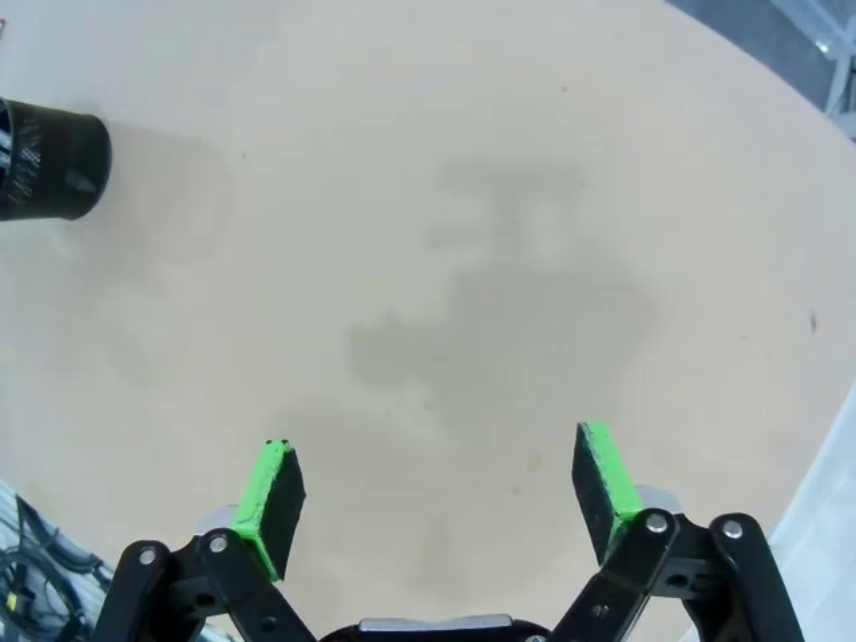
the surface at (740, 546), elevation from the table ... 210 millimetres
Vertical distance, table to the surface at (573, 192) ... 0 millimetres
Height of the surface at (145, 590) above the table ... 222 millimetres
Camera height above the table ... 280 millimetres
